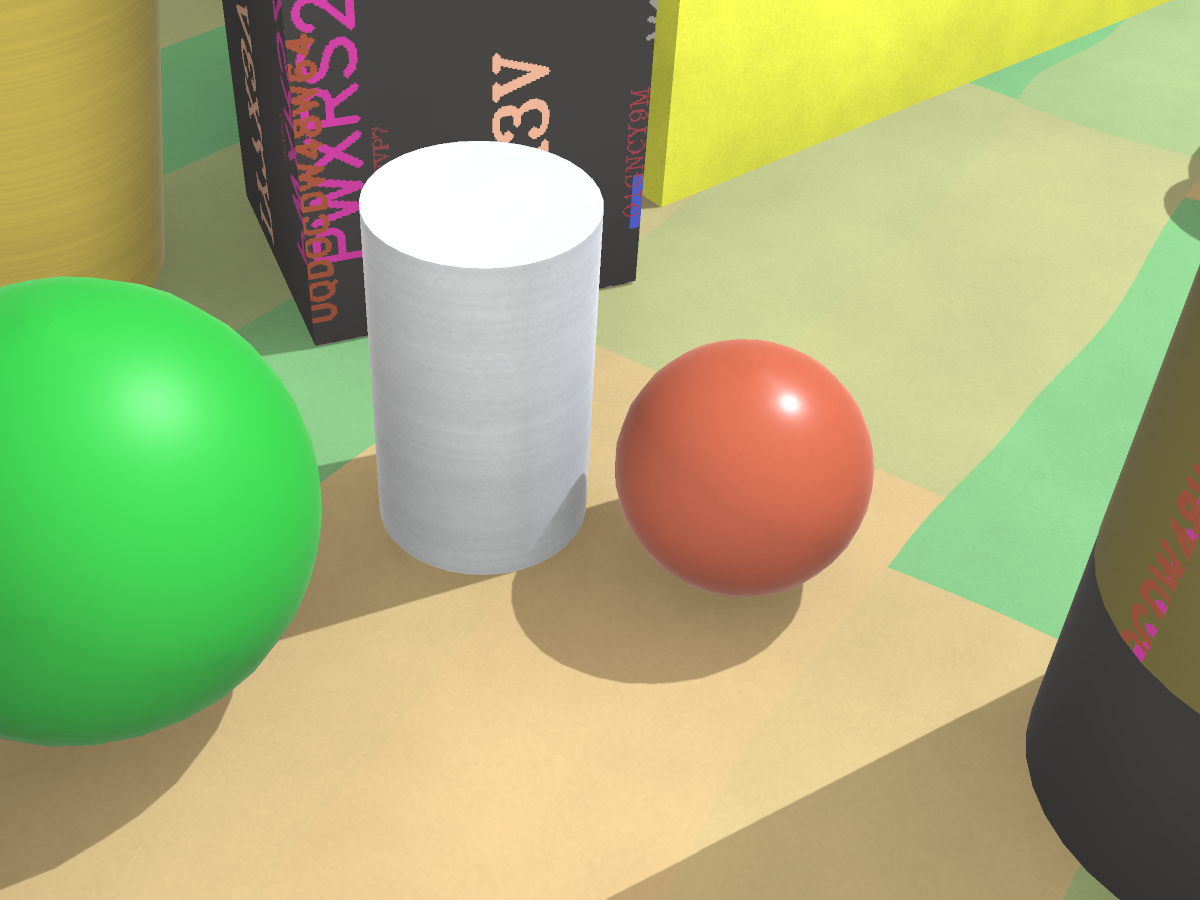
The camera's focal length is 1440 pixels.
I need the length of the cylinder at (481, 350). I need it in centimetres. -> 7.2
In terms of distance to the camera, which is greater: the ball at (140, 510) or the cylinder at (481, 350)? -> cylinder
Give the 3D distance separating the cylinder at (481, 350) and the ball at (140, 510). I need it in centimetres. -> 5.9
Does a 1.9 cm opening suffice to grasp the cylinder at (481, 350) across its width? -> No.
